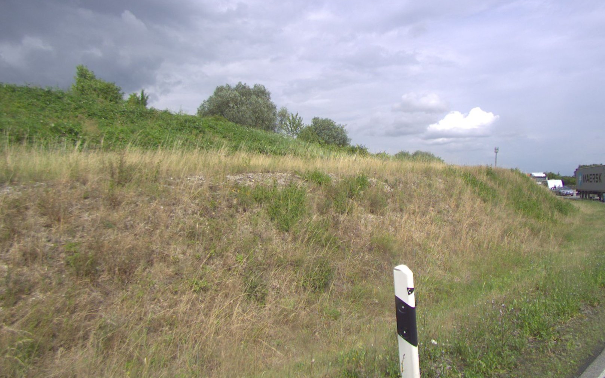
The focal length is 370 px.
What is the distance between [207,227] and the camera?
622 cm

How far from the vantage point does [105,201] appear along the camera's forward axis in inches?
238

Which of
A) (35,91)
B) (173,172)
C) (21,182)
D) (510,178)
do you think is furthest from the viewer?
(510,178)

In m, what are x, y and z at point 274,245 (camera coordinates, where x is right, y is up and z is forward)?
(-0.47, -0.93, 6.37)

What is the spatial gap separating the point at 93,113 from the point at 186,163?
1304cm

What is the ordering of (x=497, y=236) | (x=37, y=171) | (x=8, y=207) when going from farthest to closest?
(x=497, y=236) → (x=37, y=171) → (x=8, y=207)

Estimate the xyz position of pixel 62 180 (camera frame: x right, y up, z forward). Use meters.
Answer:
(-3.88, 0.14, 6.20)

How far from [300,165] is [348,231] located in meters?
3.16

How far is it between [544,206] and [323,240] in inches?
594

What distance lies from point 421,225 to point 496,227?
3634mm

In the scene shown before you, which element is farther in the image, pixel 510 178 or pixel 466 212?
pixel 510 178

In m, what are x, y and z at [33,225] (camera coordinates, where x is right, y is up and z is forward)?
(-3.62, -0.47, 5.16)

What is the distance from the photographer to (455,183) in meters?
14.6

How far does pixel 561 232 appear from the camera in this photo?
1336cm

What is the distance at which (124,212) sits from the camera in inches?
230

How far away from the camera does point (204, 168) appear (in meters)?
8.10

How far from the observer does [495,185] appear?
755 inches

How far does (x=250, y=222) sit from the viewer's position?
687 cm

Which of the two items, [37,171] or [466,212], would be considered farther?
[466,212]

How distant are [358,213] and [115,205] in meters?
5.01

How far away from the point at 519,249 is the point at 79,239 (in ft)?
35.3

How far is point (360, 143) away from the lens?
40.1 meters

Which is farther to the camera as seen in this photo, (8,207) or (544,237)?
(544,237)
